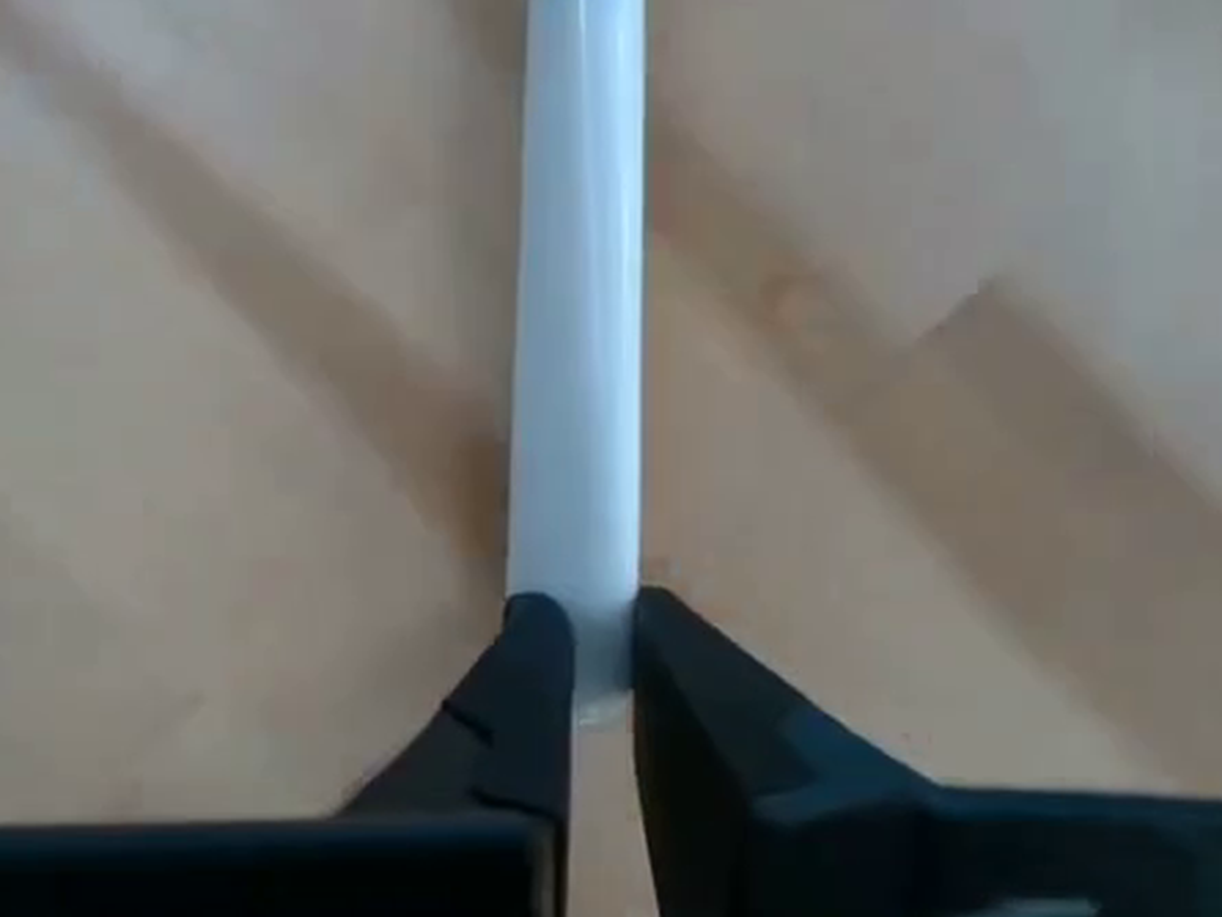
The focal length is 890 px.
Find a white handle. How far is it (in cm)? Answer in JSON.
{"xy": [578, 361], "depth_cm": 9.3}
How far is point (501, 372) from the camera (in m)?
0.102
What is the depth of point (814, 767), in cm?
6.4
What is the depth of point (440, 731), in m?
0.070
